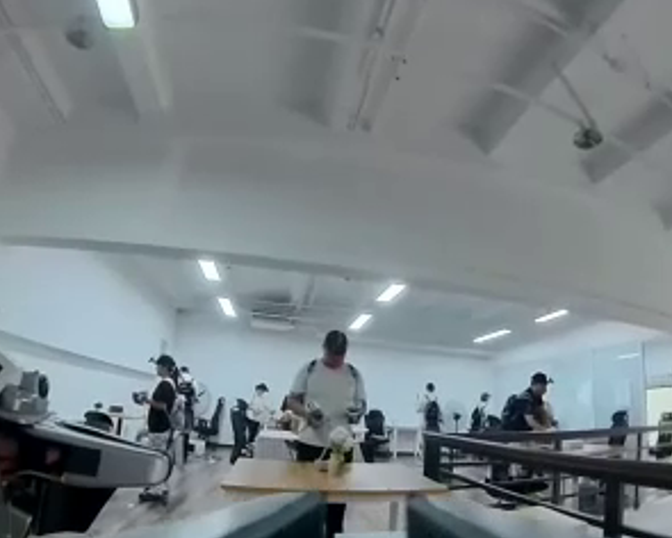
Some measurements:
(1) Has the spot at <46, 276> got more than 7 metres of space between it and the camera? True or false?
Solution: False
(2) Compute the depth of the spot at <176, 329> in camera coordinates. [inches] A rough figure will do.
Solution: The spot at <176, 329> appears at a camera distance of 217 inches.
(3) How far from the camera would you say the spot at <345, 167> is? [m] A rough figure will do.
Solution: From the viewpoint of this photo, the spot at <345, 167> is 2.71 metres away.
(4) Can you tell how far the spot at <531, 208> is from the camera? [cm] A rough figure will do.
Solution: The range from the camera to the spot at <531, 208> is 301 centimetres.
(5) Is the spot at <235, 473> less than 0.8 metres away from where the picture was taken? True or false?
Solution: False
